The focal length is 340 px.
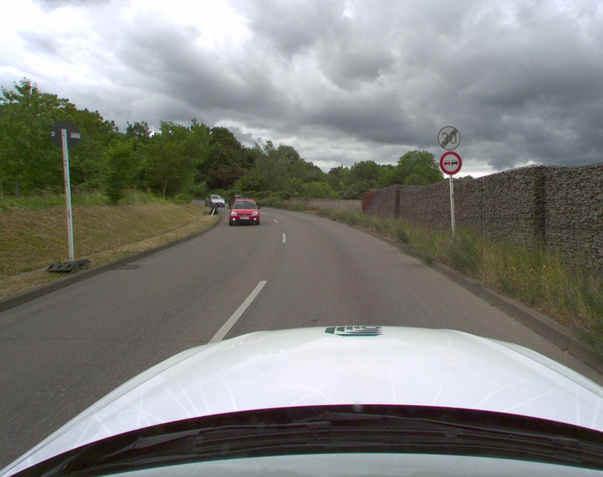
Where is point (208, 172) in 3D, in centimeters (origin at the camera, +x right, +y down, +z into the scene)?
(-1690, -1226, 6581)

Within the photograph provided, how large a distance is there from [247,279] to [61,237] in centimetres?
658

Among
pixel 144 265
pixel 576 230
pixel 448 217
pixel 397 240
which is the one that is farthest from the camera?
pixel 397 240

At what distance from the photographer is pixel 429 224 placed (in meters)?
11.6

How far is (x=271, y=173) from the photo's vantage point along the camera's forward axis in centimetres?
6122

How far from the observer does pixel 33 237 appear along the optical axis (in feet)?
31.9

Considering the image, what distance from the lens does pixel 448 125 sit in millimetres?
7846

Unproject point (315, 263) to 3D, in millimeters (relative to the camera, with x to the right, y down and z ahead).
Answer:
(384, 570, 8325)

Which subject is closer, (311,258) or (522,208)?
(522,208)

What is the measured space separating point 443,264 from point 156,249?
846 centimetres

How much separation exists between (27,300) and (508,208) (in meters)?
9.02

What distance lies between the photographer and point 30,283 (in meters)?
7.02

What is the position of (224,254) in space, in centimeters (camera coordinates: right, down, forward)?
(-211, 42, 1035)

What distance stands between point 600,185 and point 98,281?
9240mm

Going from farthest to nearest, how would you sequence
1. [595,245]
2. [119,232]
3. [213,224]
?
[213,224]
[119,232]
[595,245]

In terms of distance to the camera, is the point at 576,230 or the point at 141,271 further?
the point at 141,271

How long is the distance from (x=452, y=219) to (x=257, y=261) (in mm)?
5691

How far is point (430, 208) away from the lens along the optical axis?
11506mm

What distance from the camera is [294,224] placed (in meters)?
20.6

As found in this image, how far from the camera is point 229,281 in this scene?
274 inches

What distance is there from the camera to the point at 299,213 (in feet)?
104

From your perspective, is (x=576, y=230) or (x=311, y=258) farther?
(x=311, y=258)

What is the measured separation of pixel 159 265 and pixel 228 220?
14.5 meters
